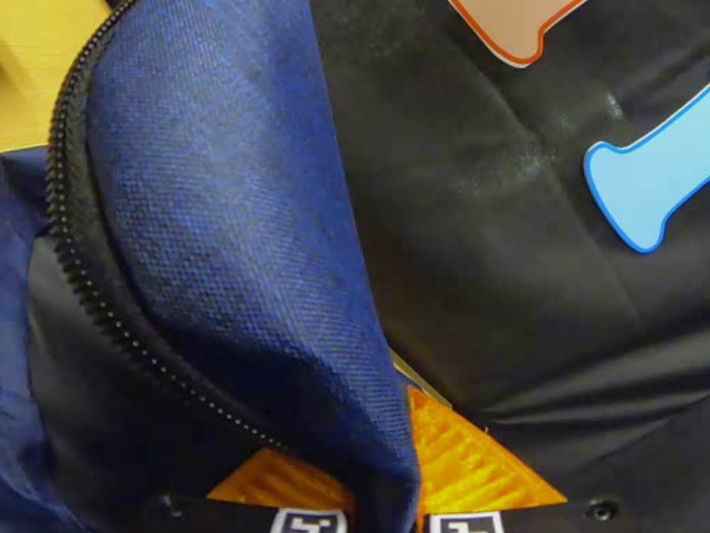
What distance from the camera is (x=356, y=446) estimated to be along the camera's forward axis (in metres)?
0.091

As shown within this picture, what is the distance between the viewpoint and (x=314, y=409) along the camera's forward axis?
0.089 meters

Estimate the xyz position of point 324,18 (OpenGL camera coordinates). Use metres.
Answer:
(-0.036, 0.281, -0.381)

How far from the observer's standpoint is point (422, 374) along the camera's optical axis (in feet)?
1.885

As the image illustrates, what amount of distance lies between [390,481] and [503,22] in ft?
1.450

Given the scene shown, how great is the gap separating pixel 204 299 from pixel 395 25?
0.409m

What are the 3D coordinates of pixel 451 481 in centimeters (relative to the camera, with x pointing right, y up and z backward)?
(2.1, -5.7, -9.0)

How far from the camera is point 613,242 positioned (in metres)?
0.454

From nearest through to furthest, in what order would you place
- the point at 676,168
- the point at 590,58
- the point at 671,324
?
the point at 590,58, the point at 676,168, the point at 671,324

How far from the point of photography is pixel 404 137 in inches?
16.86

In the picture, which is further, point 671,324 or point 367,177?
point 671,324

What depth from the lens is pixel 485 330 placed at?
0.526 m

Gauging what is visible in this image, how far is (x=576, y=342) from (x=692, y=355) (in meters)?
0.235

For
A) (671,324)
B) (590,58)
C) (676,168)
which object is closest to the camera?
(590,58)

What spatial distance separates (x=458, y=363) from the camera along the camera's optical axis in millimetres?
559

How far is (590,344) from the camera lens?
52.6 centimetres

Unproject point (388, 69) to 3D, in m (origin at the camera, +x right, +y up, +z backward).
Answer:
(0.031, 0.220, -0.398)

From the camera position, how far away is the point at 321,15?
38.0 centimetres

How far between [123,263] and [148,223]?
1.1cm

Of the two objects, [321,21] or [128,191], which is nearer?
[128,191]

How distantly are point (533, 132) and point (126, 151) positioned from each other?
0.421 m

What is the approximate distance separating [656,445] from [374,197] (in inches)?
28.43

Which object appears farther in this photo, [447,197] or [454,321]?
[454,321]
